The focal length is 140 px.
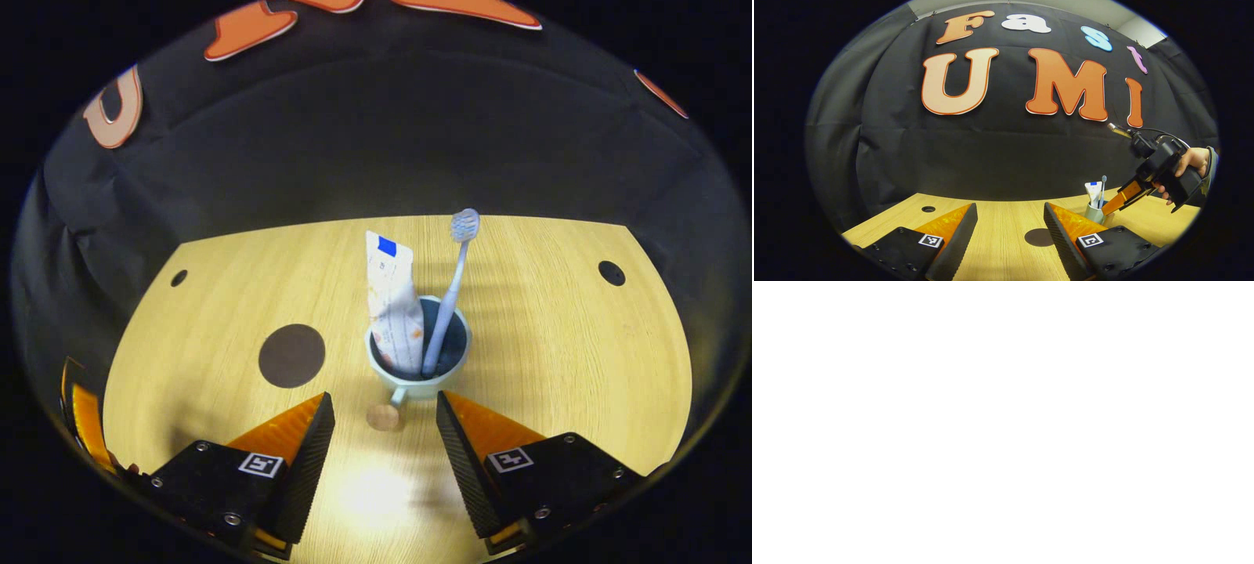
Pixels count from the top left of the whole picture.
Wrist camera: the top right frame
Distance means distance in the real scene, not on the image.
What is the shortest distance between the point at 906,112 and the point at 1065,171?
0.741m

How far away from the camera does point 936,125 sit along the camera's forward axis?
1.621 ft

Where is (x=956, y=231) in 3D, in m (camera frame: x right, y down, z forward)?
(-0.038, 0.078, 0.081)

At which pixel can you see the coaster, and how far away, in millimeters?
(1038, 237), 300 millimeters

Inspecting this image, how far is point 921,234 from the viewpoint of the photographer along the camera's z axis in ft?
0.198

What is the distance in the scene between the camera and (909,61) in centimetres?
46.0

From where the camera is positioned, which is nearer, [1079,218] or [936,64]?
[1079,218]

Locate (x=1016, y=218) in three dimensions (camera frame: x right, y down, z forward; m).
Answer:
(0.042, 0.314, 0.413)

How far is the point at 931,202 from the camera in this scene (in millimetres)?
490

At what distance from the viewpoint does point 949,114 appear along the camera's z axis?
48.4 cm

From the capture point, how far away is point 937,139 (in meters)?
0.502

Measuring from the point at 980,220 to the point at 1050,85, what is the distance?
2.003 feet

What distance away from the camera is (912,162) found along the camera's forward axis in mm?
513

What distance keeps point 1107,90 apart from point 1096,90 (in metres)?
0.076

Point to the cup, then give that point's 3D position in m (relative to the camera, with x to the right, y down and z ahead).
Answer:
(1094, 212), at (0.266, 0.238, 0.290)

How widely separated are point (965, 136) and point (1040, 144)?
285 millimetres

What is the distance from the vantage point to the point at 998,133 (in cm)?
50.0
